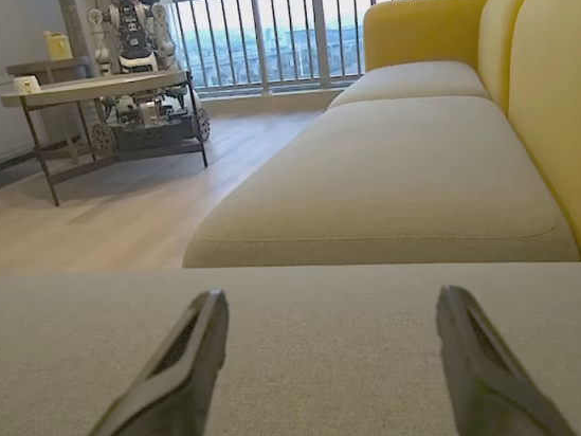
Which is nearer in depth, the spot at pixel column 560, row 46 or the spot at pixel column 350, row 431?
the spot at pixel column 350, row 431

what depth is the spot at pixel column 452, row 180 at
786 mm

If I drew a straight line from the spot at pixel column 163, row 67 to the spot at pixel column 143, row 207, how long would it be?
1079 mm

which one closer to camera, the spot at pixel column 250, row 393 or the spot at pixel column 143, row 207?
the spot at pixel column 250, row 393

